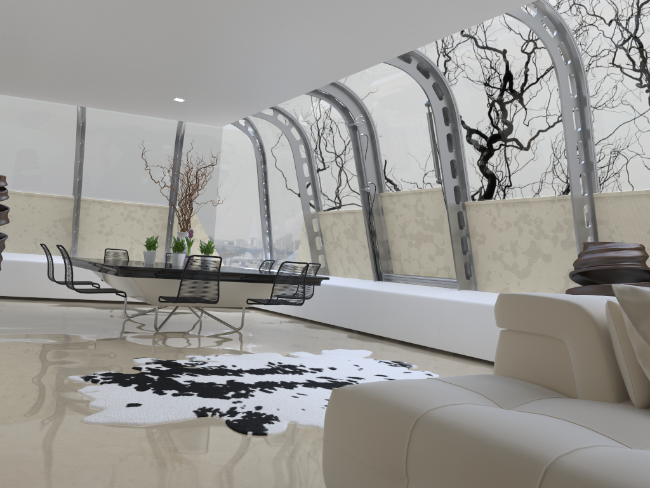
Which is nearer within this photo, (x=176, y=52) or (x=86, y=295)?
(x=176, y=52)

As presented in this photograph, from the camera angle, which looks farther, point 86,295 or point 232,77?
point 86,295

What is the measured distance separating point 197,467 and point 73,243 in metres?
8.09

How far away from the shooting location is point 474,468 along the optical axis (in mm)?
1523

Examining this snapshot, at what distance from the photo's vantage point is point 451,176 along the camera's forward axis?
6.36 m

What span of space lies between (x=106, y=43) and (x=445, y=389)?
495 centimetres

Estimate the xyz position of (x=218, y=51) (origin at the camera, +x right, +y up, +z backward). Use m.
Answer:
(-1.04, 1.87, -5.49)

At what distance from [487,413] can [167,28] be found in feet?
14.7

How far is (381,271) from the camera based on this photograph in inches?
314

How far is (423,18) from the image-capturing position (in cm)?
445

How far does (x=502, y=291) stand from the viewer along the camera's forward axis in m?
6.27

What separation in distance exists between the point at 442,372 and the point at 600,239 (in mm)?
1898

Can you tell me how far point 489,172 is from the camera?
6150 mm

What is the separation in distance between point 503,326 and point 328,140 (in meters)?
6.22

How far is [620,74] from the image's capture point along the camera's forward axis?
4.80 m

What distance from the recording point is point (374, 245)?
305 inches

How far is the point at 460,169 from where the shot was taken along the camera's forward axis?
253 inches

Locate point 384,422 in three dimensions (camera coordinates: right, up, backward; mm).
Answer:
(195, -584, -1845)

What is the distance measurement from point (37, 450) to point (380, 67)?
536 cm

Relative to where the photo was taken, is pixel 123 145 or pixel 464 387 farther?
pixel 123 145

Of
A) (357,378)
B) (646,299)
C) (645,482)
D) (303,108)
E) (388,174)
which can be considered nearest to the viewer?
(645,482)

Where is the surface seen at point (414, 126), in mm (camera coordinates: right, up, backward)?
(1099, 1451, -6937)

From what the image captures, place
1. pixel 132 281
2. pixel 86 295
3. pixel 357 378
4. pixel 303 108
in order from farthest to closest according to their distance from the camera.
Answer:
pixel 86 295
pixel 303 108
pixel 132 281
pixel 357 378
